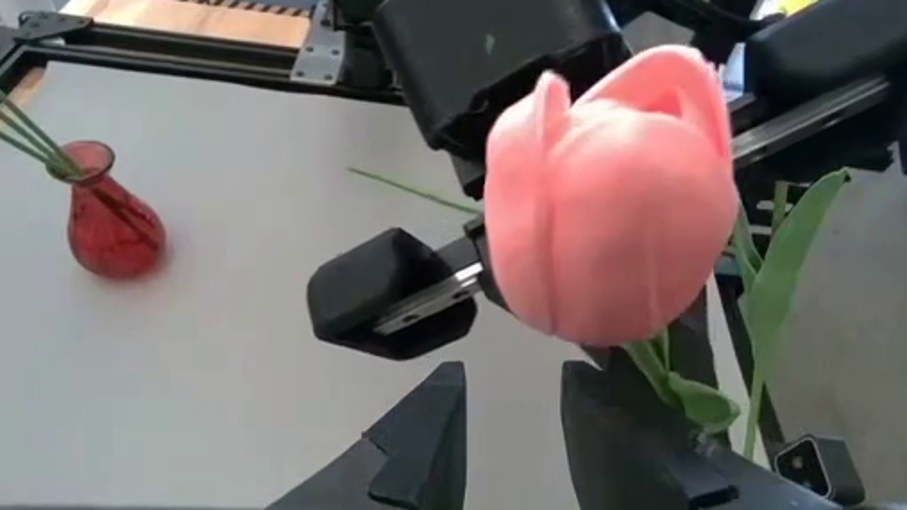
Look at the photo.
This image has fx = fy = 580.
Please tell me how far I should go up or down in the gripper's frame to center on the leaf at column 709, row 407. Roughly is fine.
3 centimetres down
How far must you still advance to be level with the leaf at column 709, row 407? Roughly is fine.
4 centimetres
Which direction, left or right, aligns the end effector with the leaf at column 709, row 407?
right
